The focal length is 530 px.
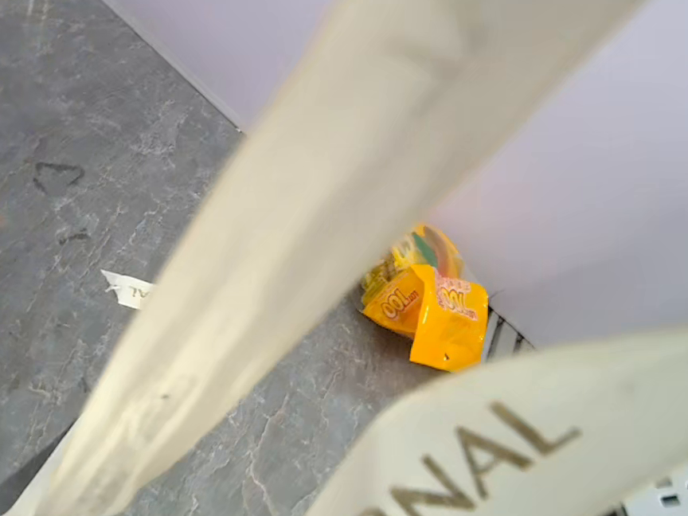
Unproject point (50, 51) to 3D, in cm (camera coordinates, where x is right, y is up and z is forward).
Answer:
(-30.1, 19.9, 51.4)

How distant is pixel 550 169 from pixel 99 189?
448 millimetres

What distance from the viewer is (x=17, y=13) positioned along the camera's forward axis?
20.38 inches

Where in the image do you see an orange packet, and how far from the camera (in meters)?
(430, 306), 0.506 meters

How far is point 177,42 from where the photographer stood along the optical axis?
66.8cm

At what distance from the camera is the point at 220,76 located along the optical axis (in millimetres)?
671

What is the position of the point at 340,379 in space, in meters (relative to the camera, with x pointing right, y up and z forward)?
(-0.007, -0.103, 0.488)

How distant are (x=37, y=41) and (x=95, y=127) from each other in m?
0.12

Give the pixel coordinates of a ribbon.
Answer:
(454, 471)

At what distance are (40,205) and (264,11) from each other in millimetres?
349

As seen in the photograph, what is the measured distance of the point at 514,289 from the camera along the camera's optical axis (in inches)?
26.60

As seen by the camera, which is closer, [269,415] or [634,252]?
[269,415]

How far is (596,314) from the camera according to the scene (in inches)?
25.92

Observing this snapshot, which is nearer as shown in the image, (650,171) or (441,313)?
(441,313)

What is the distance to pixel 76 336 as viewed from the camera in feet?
1.17

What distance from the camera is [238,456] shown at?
1.255ft

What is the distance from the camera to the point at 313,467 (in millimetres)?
418

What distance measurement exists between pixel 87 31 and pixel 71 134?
166mm

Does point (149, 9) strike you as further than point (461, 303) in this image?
Yes
